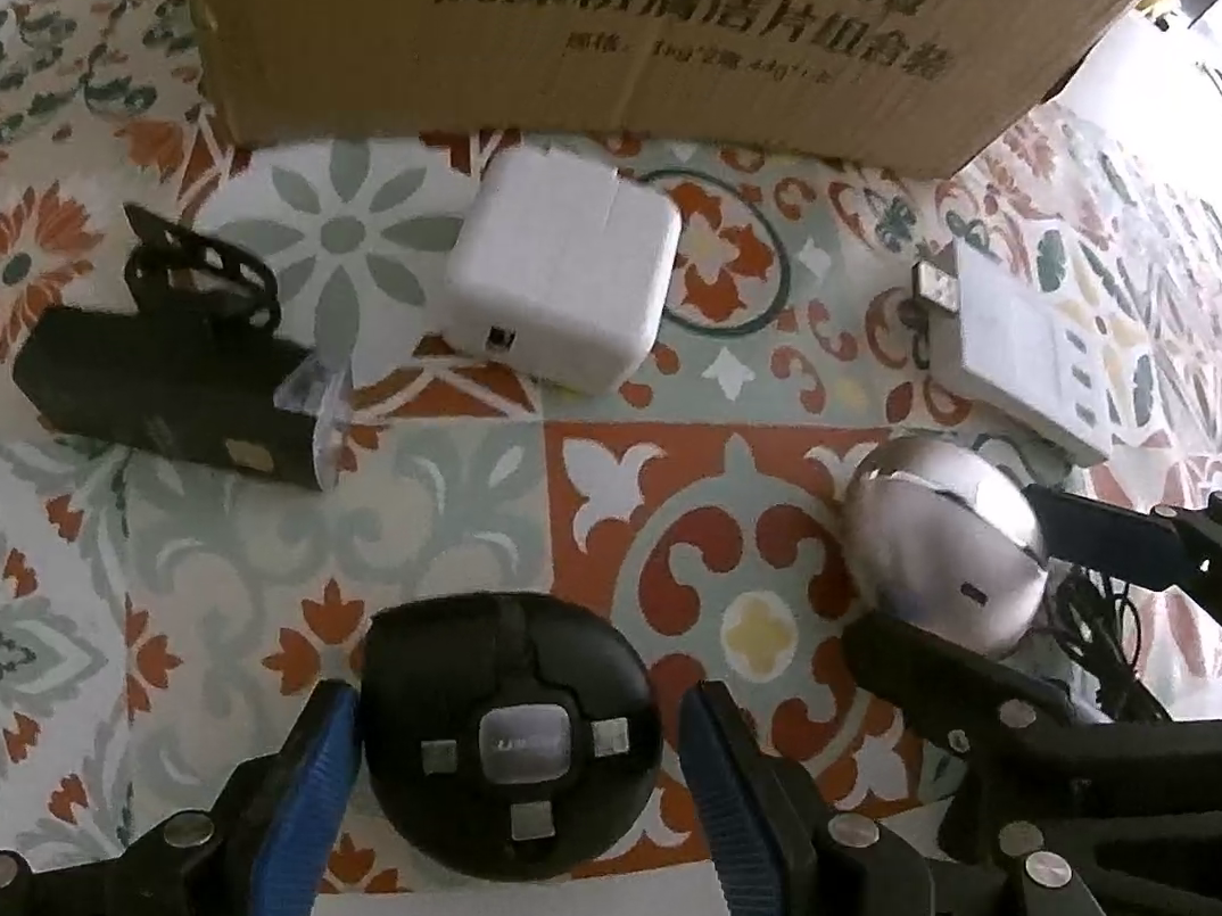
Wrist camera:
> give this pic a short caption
robot grippers over gadgets on a patterned tablecloth
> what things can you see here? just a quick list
cardboard box, white cube, black cylinder with a bracket, rounded black gadget, silver round object, white usb plug gadget, black cable, gripper jaws
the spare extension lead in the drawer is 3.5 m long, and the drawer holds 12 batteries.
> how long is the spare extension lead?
the spare extension lead is 3.5 m long.
> How far away from the viewer does the object near column 165, row 385 sit?
roughly 0.116 meters
> Am I right that the white charger block near column 558, row 271 is wider than 0.021 meters? (yes/no)
yes
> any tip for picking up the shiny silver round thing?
grip it gently around its widest part, since the smooth curved surface could slip or roll.
